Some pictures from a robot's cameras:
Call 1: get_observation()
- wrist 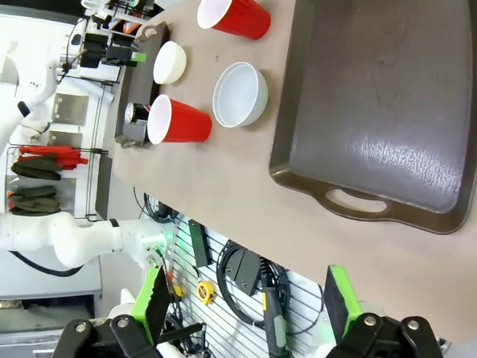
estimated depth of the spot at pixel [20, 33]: 2891 mm
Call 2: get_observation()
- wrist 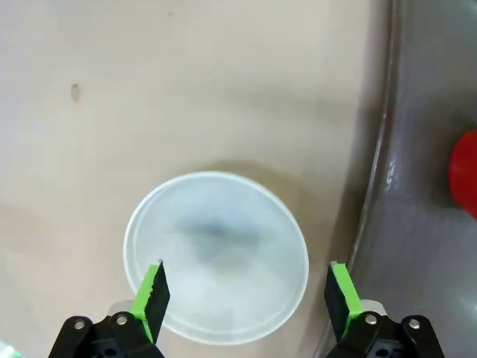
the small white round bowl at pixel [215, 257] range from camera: 213 mm
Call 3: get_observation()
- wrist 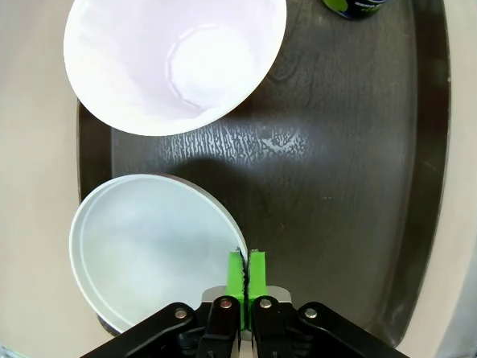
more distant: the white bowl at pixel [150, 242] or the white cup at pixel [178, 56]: the white cup
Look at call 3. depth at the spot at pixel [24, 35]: 217 mm
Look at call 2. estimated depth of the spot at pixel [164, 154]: 206 mm
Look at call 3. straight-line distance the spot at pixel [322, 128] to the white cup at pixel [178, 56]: 123 mm
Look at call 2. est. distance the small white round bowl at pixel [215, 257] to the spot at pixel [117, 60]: 170 mm
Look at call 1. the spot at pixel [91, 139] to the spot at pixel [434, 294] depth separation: 3668 mm
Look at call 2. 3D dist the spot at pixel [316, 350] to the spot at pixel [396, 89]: 220 mm
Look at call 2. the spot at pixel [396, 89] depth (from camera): 174 mm
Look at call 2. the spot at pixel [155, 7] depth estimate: 189 mm
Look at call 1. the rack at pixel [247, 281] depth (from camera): 688 mm
